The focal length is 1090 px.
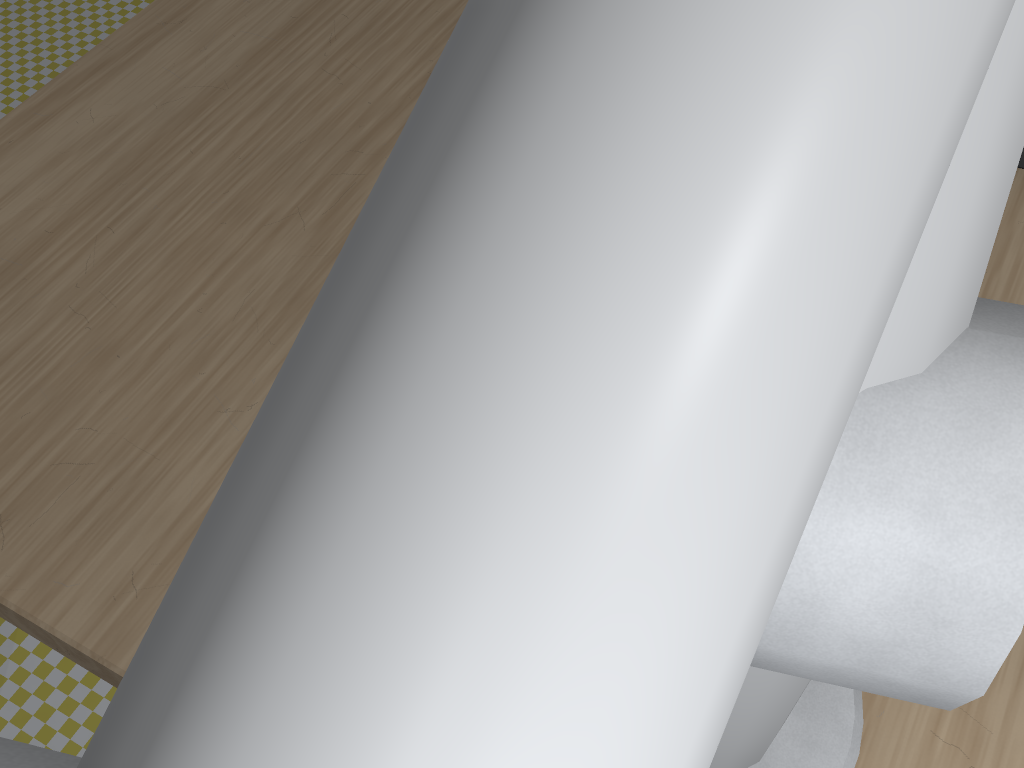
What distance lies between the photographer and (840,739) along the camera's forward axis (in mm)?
369

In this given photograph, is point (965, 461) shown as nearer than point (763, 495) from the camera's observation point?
No

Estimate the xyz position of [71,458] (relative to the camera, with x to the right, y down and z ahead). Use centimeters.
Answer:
(-19.0, 3.2, 47.1)

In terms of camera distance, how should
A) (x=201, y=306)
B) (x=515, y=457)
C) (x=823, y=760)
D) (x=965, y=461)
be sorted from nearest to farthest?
(x=515, y=457), (x=965, y=461), (x=823, y=760), (x=201, y=306)

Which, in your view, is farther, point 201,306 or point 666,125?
point 201,306

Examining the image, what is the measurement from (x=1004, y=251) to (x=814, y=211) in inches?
18.89

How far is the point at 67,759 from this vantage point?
14.9 centimetres

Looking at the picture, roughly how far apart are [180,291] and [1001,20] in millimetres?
437

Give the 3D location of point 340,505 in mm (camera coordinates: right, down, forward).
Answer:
(-19, 14, 122)

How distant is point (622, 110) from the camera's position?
12.8cm

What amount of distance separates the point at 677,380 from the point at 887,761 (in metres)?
0.331

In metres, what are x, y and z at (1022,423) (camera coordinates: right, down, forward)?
(0.103, 0.008, 0.221)

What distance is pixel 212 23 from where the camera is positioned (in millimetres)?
659

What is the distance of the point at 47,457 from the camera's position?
18.56 inches

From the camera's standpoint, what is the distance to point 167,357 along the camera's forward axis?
505 millimetres

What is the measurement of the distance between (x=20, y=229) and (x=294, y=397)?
0.479 meters

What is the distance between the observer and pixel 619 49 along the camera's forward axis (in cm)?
13.0

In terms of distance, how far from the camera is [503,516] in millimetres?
117

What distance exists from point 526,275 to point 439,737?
5.1 cm

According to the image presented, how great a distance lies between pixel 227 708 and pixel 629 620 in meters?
0.045

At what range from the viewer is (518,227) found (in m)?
0.126

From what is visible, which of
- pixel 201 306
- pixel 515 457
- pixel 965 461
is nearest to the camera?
pixel 515 457
